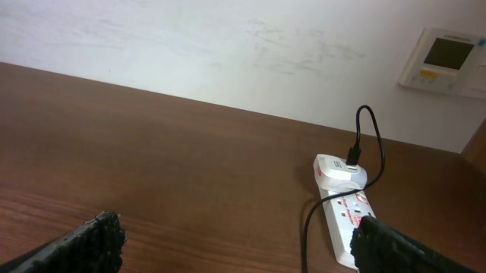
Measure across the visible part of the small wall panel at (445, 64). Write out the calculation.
Actual size: about 13.2 cm
Edges: (441, 93), (452, 30)
Size in the image = sqrt((452 - 441)^2 + (93 - 30)^2) = 64 px
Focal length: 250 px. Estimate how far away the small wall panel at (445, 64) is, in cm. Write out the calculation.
Depth = focal length * actual size / size in the image = 250 * 13.2 / 64 = 51.6 cm
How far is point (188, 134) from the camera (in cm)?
48.0
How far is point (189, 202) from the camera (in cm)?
32.7
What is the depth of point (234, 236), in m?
0.29
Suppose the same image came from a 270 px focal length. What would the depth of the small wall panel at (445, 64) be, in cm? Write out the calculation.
Depth = focal length * actual size / size in the image = 270 * 13.2 / 64 = 55.7 cm
